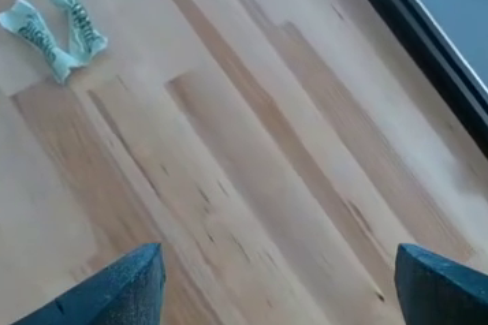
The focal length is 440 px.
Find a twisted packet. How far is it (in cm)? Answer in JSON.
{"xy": [22, 21], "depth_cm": 29.3}
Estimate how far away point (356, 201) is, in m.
0.323
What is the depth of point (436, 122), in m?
0.353
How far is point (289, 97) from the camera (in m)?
0.330
